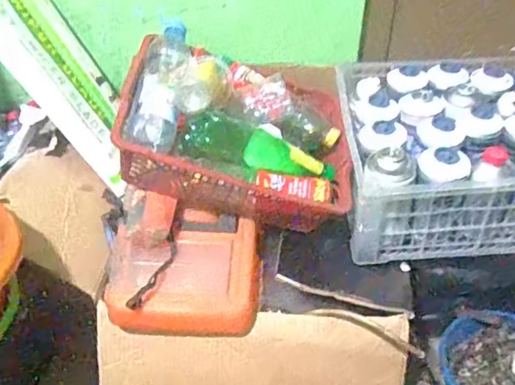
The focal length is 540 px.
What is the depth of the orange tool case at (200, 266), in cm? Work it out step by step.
Edge pixels: (101, 283), (262, 284)
Physical span ≈ 21.8 cm
Apparent span = √((262 − 101)² + (284 − 283)²) = 161 px
Depth = focal length × physical span / apparent span = 540 × 21.8 / 161 = 73.1 cm
